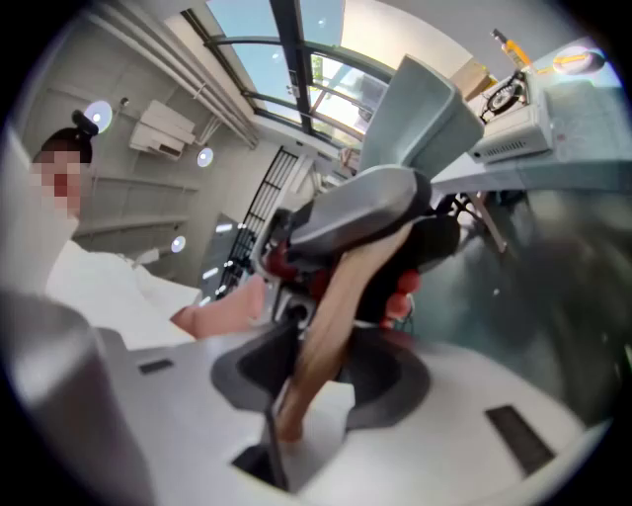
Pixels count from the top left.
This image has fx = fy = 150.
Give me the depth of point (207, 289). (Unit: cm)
approx. 590.4 cm
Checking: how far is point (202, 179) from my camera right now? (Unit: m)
approx. 4.821 m
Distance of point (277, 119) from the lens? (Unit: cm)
approx. 337.8 cm
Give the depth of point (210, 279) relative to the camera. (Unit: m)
approx. 5.800 m
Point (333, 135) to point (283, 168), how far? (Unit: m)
approx. 2.303 m
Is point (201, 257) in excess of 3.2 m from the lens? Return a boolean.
true
